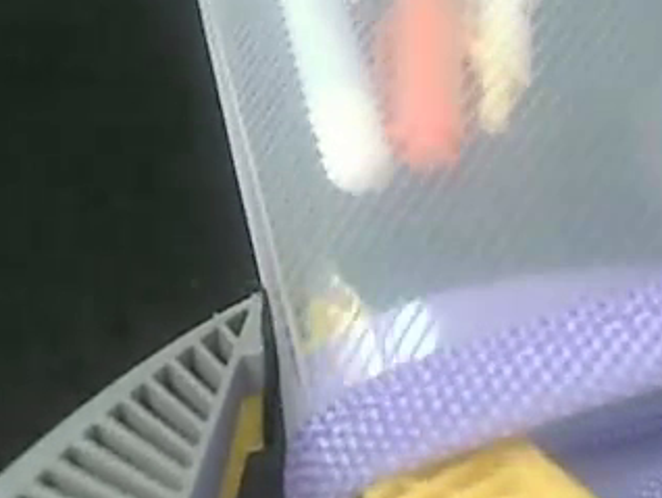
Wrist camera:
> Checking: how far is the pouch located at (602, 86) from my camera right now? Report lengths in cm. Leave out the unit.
18.8
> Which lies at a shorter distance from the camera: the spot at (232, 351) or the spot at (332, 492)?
spot at (332, 492)
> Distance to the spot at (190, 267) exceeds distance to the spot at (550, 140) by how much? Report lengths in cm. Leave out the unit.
7.9
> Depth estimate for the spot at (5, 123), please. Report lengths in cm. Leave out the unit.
26.4
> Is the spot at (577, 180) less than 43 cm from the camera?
yep
